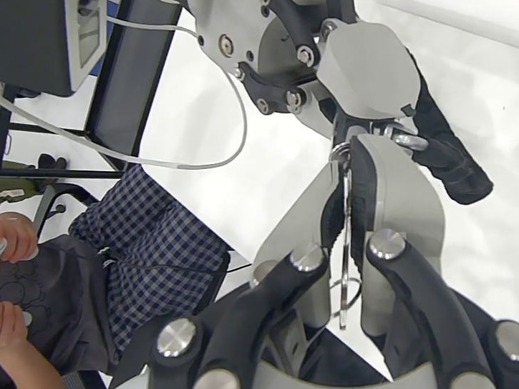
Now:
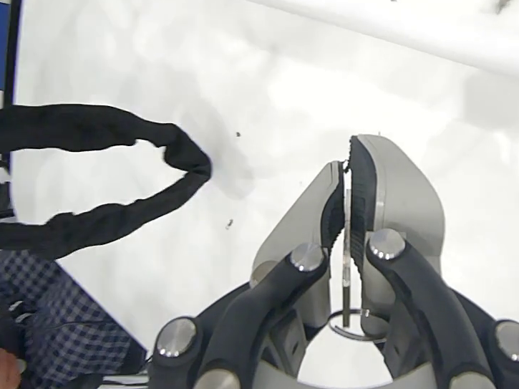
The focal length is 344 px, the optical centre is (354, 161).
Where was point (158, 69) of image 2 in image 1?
hidden
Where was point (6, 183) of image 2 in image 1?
[64, 156]
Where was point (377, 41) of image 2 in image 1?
[507, 46]
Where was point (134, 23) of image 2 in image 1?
hidden
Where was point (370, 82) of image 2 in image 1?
[499, 73]
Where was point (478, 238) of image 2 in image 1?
out of view
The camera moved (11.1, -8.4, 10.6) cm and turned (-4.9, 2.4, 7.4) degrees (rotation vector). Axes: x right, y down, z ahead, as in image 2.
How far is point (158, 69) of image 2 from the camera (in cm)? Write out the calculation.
Same point in image 1: hidden, so can't triangulate
Estimated depth ≈ 34.5 cm
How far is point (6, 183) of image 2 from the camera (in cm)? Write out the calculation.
Same point in image 1: (64, 156)
Lens distortion: too large to triangulate
Estimated depth ≈ 190.9 cm
